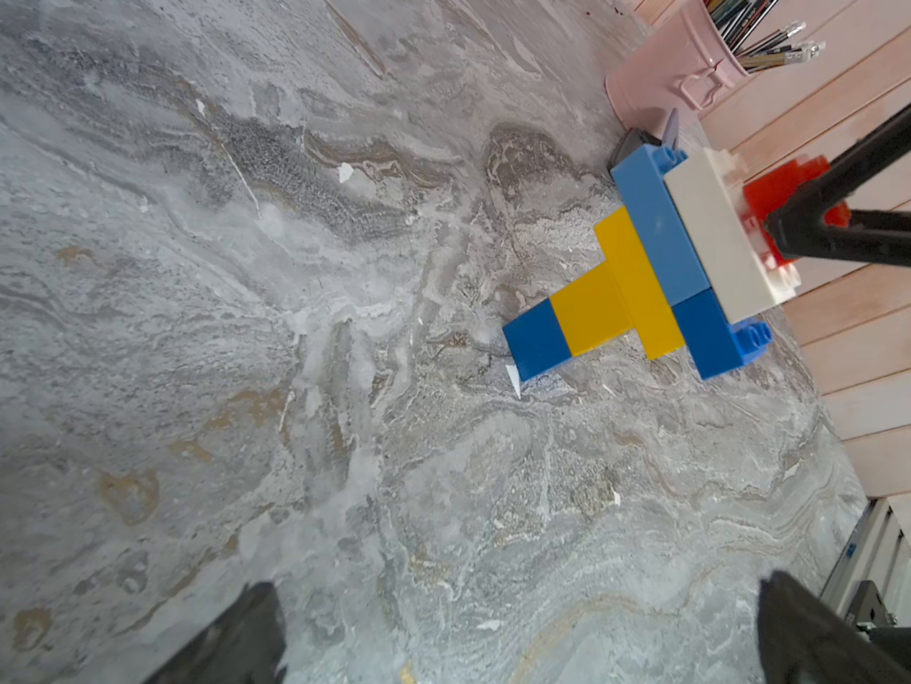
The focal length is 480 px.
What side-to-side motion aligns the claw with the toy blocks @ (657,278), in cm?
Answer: Roughly 5.6cm right.
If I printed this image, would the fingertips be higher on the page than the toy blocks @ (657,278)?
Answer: No.
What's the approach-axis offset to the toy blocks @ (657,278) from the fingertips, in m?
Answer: Still 0.123m.
